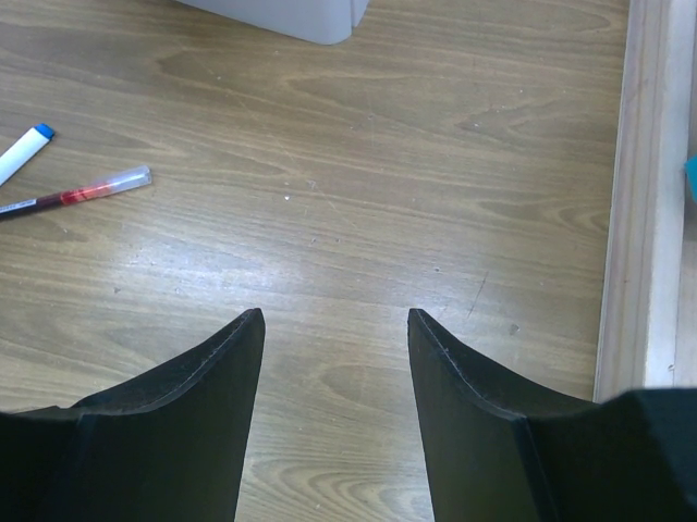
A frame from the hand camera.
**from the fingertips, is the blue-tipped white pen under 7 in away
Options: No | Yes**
No

